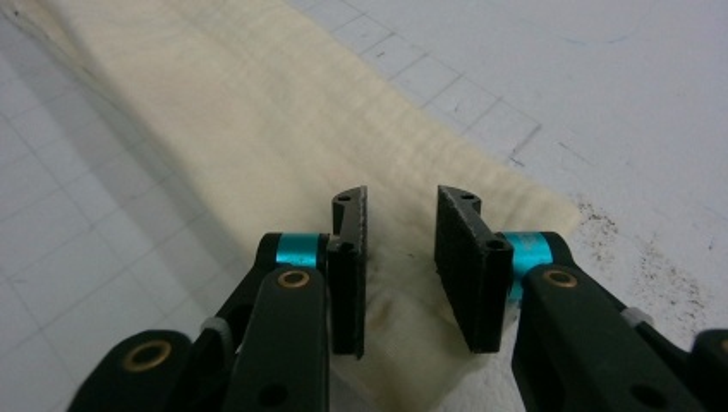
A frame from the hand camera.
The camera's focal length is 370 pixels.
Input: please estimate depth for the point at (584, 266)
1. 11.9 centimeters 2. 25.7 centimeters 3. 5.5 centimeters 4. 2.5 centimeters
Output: 1.
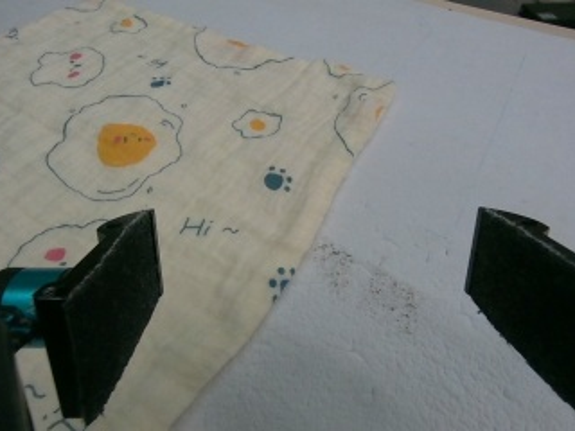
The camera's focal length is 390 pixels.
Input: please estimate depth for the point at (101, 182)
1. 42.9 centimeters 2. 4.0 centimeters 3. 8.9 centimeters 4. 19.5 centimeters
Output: 4.
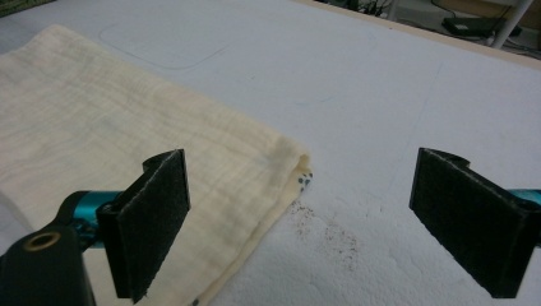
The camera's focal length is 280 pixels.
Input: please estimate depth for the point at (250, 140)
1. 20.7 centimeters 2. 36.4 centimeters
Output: 1.
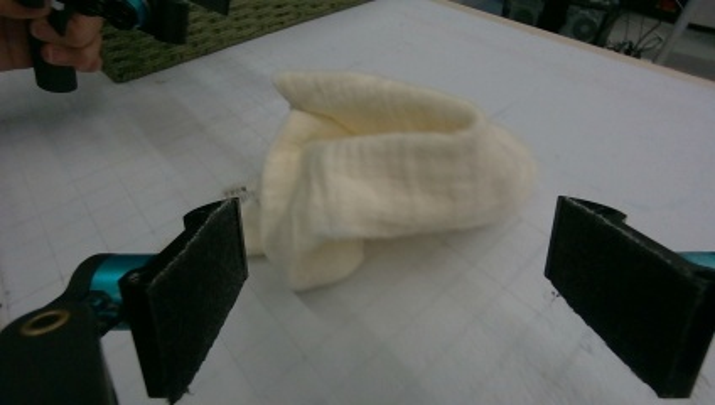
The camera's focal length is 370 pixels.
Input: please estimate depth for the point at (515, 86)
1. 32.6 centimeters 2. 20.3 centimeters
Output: 1.
